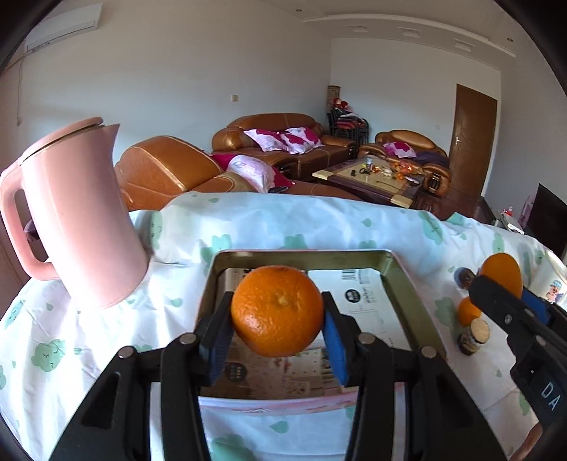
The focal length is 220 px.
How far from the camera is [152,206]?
116.7cm

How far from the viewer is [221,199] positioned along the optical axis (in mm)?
298

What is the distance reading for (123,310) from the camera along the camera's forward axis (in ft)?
0.665

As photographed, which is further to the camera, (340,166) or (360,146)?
(360,146)

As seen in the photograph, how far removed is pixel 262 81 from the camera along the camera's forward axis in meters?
2.459

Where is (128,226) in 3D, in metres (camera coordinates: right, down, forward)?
(-0.195, -0.021, 0.236)

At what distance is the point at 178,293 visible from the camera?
0.703 feet

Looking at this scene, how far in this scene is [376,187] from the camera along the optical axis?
1.436 m

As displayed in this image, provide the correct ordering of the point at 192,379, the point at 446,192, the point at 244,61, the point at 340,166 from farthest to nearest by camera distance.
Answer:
the point at 446,192 → the point at 244,61 → the point at 340,166 → the point at 192,379

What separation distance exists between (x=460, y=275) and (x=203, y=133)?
2637 mm

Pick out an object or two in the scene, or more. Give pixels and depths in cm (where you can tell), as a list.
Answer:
- round biscuit [475, 335]
- pink kettle [76, 216]
- open pink tin box [404, 279]: 19.8 cm

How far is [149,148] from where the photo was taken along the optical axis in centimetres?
97.3

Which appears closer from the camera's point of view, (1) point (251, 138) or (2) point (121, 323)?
(2) point (121, 323)

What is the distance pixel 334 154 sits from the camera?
2.703 metres

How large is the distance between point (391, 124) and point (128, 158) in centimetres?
421.8

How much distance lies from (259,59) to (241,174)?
239.8 centimetres

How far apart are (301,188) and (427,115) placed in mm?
3516

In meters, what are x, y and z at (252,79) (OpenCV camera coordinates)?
(-0.338, -2.221, 2.341)
